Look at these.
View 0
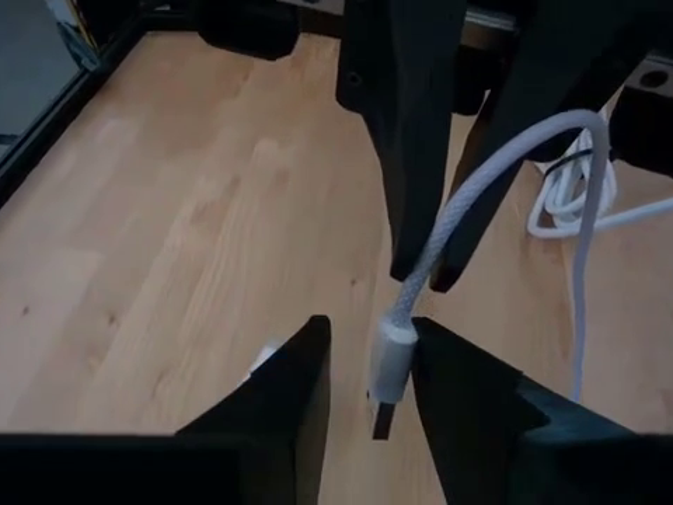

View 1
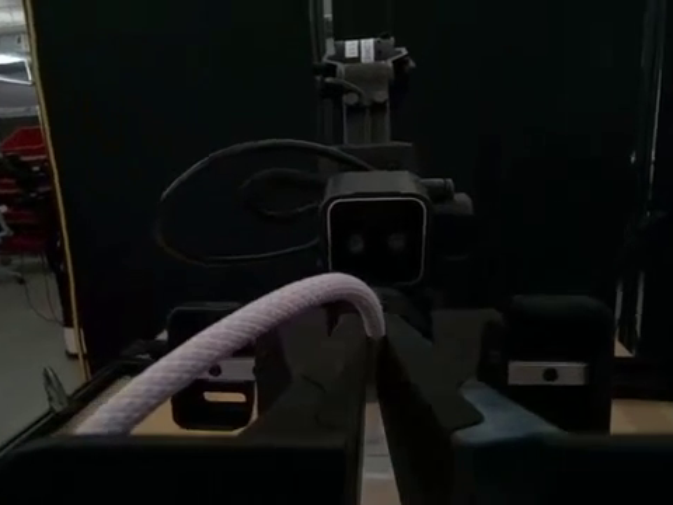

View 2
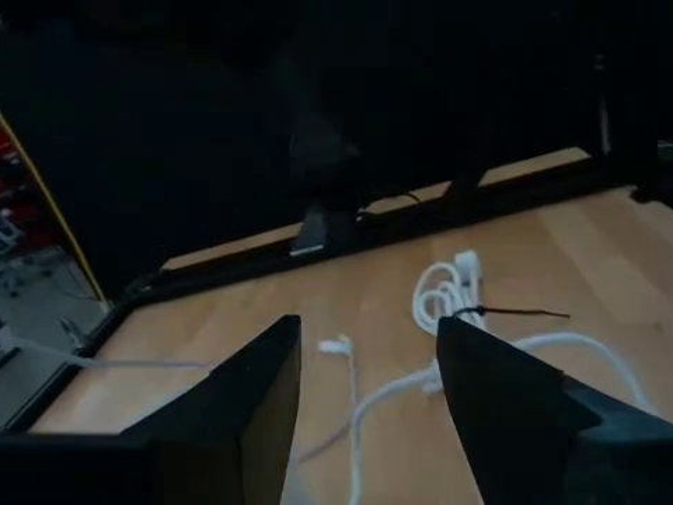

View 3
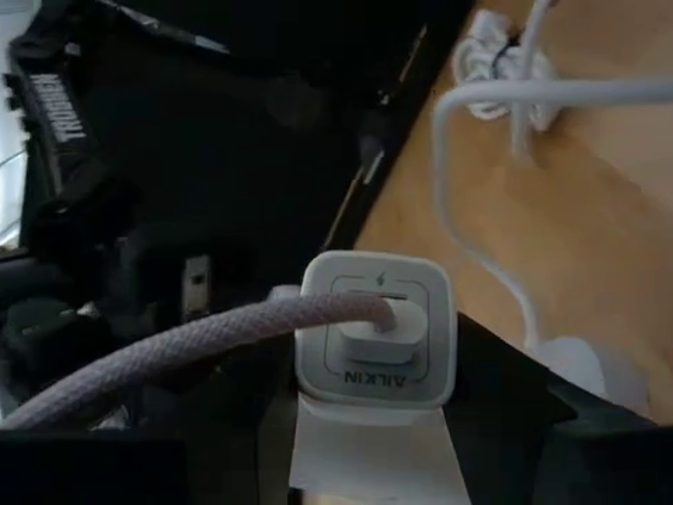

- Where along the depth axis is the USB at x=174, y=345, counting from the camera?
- It's roughly 2.7 inches from the lens.
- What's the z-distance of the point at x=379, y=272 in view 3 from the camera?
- 3.3 inches, roughly.
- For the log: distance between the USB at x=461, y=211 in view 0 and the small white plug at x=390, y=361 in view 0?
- It comes to 1.4 inches.
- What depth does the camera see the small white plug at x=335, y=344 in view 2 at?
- Looks like 17.9 inches.
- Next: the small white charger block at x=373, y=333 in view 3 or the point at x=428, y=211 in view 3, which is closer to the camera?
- The small white charger block at x=373, y=333 in view 3 is the nearer one.
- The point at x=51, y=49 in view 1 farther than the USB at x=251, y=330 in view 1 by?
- 43.5 inches more distance.
